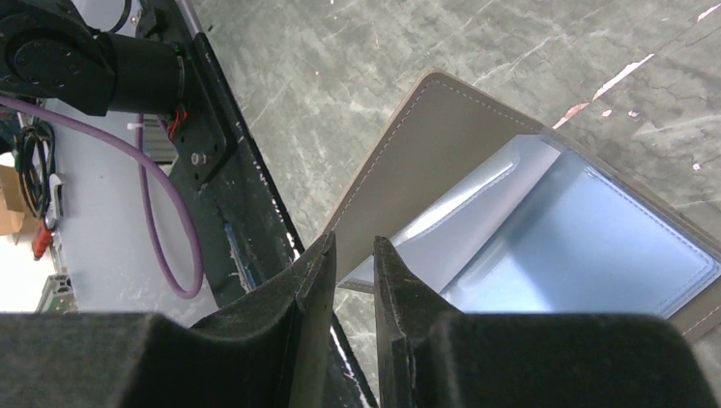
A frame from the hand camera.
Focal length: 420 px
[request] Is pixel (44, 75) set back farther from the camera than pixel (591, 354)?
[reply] Yep.
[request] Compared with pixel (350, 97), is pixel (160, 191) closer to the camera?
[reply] Nope.
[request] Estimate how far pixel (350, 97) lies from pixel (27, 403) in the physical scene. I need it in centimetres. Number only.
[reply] 23.8
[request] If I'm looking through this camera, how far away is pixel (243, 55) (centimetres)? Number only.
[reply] 32.5
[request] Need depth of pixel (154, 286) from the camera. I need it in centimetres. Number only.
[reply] 45.2
